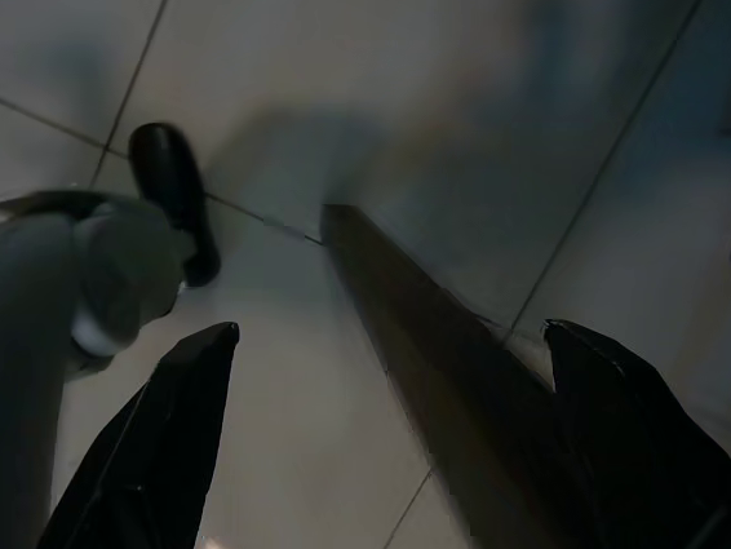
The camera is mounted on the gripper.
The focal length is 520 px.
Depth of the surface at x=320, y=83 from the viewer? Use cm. 56.0 centimetres
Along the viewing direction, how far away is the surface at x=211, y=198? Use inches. 22.4 inches
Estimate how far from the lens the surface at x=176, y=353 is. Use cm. 9.5 centimetres
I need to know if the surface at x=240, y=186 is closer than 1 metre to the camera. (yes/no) Yes
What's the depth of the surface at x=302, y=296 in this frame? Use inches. 24.1 inches
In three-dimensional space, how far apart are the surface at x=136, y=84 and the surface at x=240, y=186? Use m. 0.151 metres
